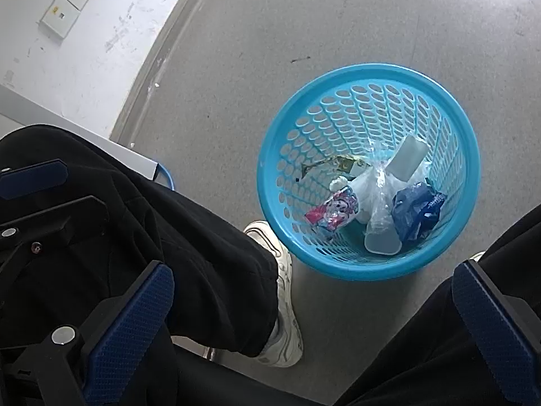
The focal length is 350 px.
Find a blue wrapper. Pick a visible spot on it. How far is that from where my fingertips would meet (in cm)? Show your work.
Where the fingertips would meet: at (316, 263), depth ≈ 12.9 cm
Blue wrapper: at (416, 204), depth ≈ 47.4 cm
Forward = object depth - fingertip depth = 47.4 - 12.9 = 34.5 cm
Right of the fingertips ≈ 14.5 cm
Down from the fingertips ≈ 1.6 cm
Total distance = sqrt(forward^2 + right^2 + down^2) = sqrt(34.5^2 + 14.5^2 + 1.6^2) = 37.5 cm
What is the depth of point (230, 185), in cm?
73.6
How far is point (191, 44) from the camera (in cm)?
93.3
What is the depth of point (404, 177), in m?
0.529
